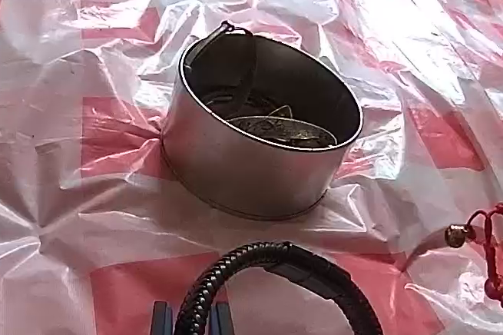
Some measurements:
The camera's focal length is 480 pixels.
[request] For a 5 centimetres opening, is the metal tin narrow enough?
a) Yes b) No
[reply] b)
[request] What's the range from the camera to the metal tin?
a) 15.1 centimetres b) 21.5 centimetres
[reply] b)
